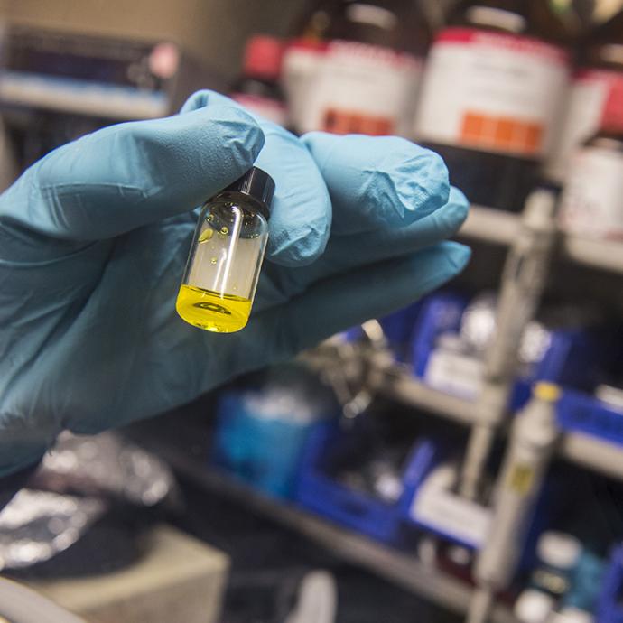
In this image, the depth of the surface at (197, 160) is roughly 30.6cm.
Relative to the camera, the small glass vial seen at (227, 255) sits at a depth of 29.6cm.
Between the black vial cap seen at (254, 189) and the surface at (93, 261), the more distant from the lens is the surface at (93, 261).
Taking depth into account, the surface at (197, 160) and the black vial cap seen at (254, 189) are 1.8cm apart.
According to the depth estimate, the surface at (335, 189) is 33.2cm from the camera.
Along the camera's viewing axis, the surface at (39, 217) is 32.3cm out.
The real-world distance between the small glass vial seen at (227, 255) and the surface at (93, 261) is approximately 7.0cm.
